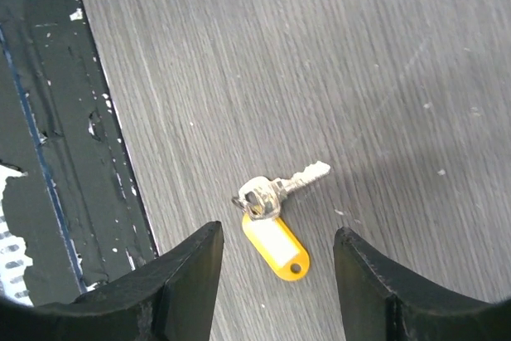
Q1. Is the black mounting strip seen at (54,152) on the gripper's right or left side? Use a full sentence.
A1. In the photo, the black mounting strip seen at (54,152) is found to the left of the gripper.

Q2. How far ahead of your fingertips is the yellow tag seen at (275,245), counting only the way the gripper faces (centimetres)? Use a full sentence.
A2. Looking down the gripper's axis, the fingertips are behind the yellow tag seen at (275,245) by 2.4 centimetres.

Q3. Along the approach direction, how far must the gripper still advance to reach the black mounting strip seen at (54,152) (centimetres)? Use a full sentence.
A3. In the pointing direction, the distance still to close between the jaws and the black mounting strip seen at (54,152) is 8.6 centimetres.

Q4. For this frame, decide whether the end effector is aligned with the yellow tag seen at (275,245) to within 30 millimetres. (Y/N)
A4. N.

